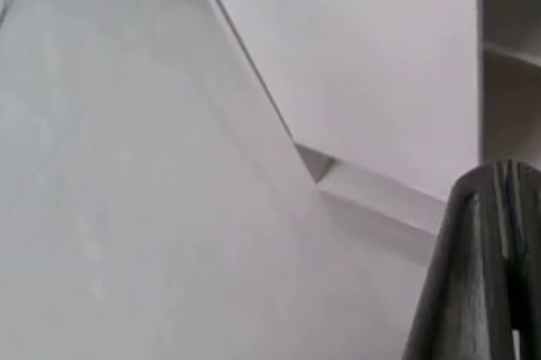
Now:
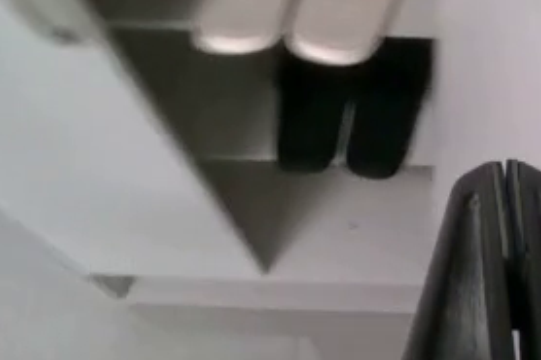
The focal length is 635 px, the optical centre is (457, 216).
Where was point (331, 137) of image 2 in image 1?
out of view
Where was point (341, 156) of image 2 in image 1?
out of view
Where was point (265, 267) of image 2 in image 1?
hidden
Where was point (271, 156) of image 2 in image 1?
out of view
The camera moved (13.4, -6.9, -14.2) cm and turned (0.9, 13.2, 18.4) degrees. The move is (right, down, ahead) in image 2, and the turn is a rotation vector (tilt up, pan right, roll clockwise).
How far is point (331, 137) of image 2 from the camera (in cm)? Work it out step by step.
Same point in image 1: out of view, so can't triangulate
Depth by eye ≈ 77.3 cm
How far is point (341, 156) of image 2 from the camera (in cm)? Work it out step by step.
Same point in image 1: out of view, so can't triangulate
Depth by eye ≈ 80.7 cm
